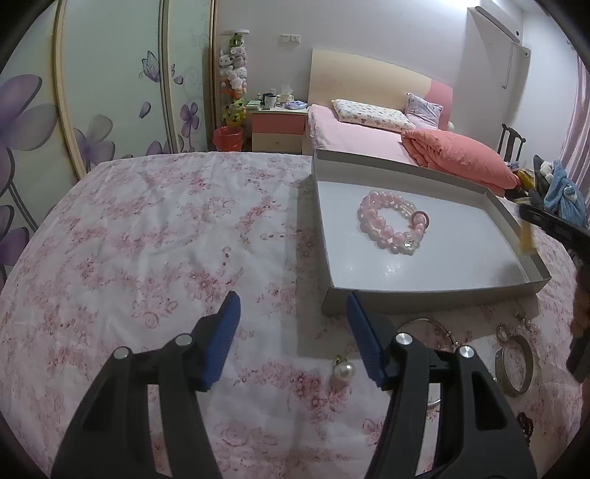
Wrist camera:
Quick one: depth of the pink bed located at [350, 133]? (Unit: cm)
134.2

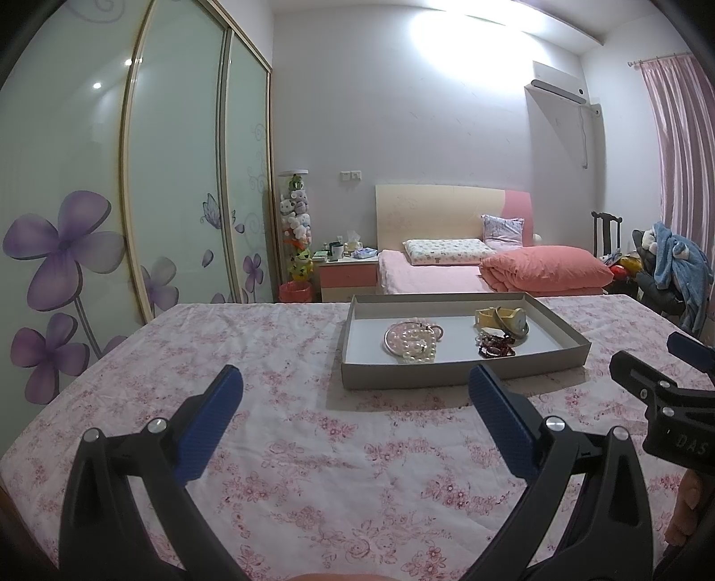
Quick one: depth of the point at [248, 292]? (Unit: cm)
176.1

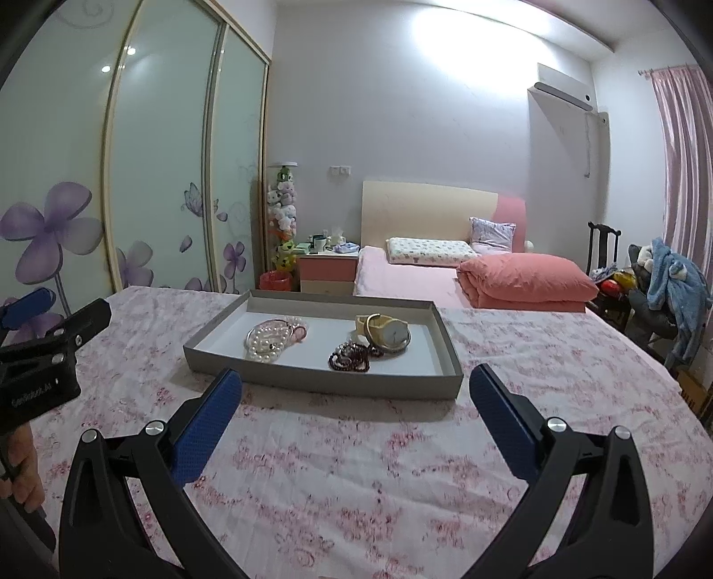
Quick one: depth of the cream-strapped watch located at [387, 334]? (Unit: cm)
36.0

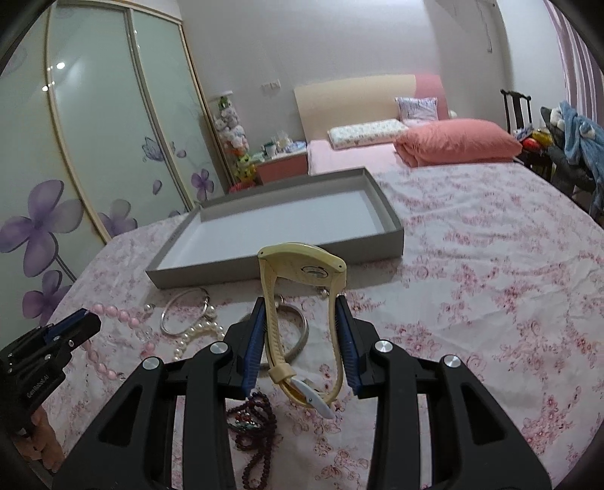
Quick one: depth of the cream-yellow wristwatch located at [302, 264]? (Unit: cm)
12.3

